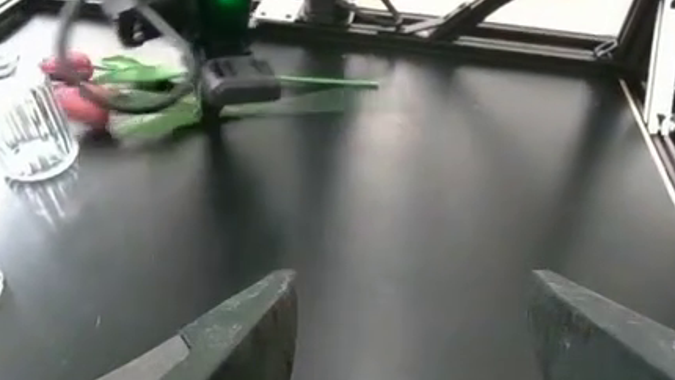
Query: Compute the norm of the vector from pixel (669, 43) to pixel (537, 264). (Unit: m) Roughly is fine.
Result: 0.32
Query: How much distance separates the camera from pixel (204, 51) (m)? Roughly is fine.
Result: 0.41
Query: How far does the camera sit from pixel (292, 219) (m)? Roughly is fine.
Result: 0.40
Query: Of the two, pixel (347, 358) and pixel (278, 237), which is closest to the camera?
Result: pixel (347, 358)
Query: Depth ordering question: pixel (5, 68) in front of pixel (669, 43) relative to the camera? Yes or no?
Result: Yes
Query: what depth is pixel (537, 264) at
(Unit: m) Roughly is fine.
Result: 0.37
